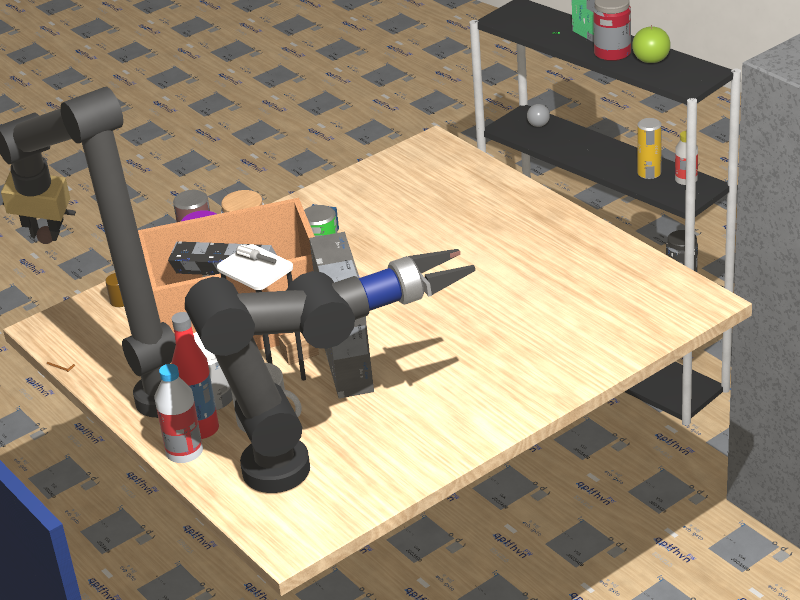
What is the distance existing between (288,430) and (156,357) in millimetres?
307

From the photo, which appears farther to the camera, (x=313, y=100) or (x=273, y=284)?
(x=313, y=100)

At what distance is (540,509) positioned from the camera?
4091 mm

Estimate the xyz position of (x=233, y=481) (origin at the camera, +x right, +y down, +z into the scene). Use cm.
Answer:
(-26.9, 29.4, 292.3)

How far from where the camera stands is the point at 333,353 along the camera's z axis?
9.902ft

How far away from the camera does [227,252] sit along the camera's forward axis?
3175 millimetres

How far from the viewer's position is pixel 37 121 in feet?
9.737

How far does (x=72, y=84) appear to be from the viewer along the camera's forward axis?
5.919 m

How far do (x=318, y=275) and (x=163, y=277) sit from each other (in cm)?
59.2

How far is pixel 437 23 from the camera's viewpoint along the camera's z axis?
238.85 inches

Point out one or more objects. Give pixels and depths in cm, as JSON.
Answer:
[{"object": "screwdriver", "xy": [252, 254], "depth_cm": 299.0}]

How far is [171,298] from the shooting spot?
10.163ft

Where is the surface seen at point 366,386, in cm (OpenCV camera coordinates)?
(-5.7, 14.7, 307.1)

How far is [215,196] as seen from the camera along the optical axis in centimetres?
528.6

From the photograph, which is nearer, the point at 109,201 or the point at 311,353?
the point at 109,201

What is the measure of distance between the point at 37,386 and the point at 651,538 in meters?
1.635

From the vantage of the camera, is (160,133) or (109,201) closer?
(109,201)

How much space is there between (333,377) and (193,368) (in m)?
0.278
